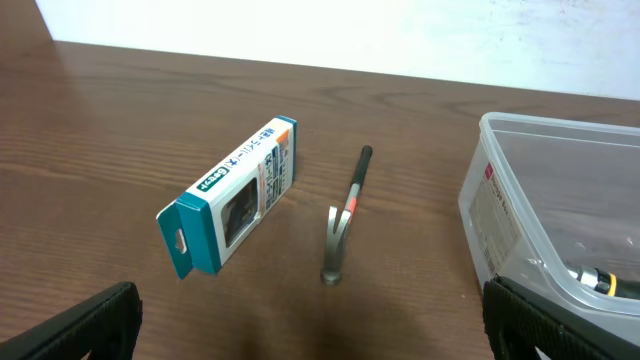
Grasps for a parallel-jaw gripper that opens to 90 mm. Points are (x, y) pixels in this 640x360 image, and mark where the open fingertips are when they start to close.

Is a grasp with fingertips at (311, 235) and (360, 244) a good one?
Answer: Yes

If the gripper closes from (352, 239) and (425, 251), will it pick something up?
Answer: No

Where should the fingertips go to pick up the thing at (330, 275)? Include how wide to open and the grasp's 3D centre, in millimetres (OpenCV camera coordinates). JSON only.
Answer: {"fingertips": [[311, 241], [358, 250]], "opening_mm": 38, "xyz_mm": [10, 51, 255]}

